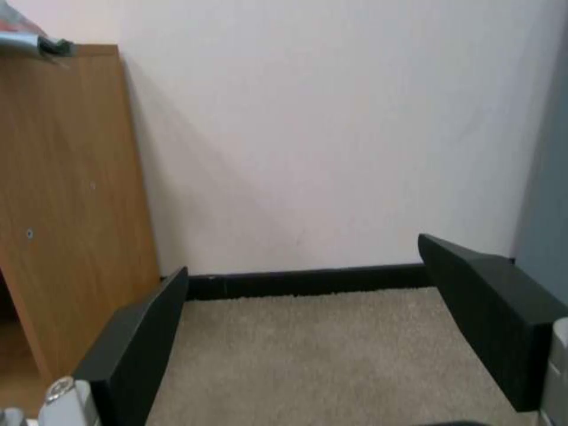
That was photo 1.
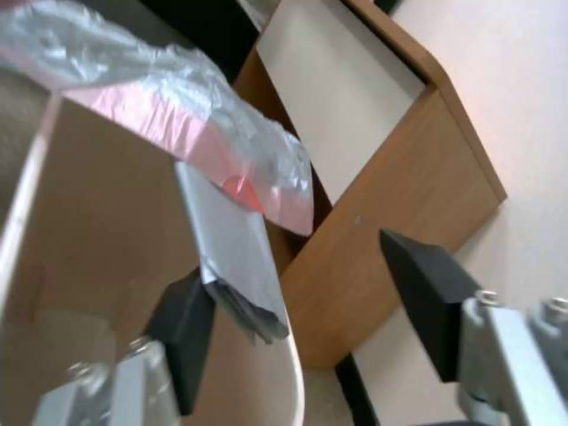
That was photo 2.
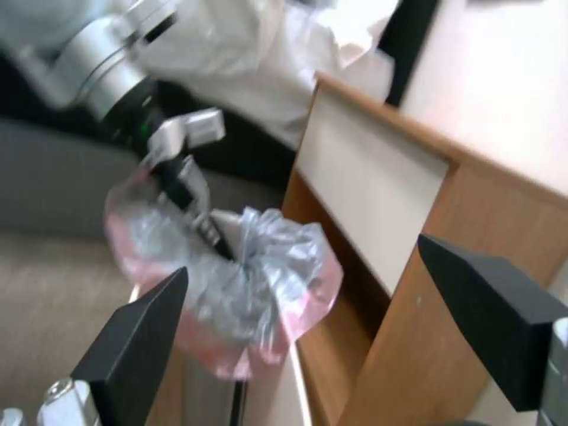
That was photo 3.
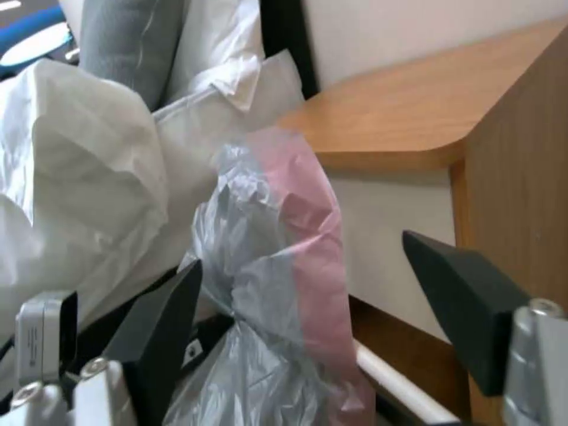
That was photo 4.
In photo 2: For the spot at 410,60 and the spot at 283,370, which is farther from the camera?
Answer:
I think the spot at 410,60.
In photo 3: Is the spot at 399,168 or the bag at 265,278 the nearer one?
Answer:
The nearer one is the bag at 265,278.
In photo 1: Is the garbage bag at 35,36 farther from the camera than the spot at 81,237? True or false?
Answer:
false
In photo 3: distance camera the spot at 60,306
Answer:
Its depth is about 21.4 inches.
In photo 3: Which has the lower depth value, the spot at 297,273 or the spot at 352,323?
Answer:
The nearer one is the spot at 297,273.
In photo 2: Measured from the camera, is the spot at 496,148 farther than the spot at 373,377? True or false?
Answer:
false
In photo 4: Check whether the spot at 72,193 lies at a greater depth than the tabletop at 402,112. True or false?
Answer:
true
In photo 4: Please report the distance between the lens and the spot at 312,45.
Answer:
Roughly 27.8 inches.
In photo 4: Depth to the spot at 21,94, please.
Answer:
About 12.7 inches from the camera.
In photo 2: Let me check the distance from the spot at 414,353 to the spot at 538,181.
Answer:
Around 12.3 inches, point to point.
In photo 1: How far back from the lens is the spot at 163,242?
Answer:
Close to 26.6 inches.
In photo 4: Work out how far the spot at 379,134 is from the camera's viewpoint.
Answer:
I'd say 10.6 inches.
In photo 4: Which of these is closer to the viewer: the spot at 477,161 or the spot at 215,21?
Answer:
The spot at 477,161 is closer.
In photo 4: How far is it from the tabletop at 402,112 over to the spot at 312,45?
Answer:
18.8 inches or so.
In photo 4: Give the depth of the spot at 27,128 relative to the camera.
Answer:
12.9 inches or so.
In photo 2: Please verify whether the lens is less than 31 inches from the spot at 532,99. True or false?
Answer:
true
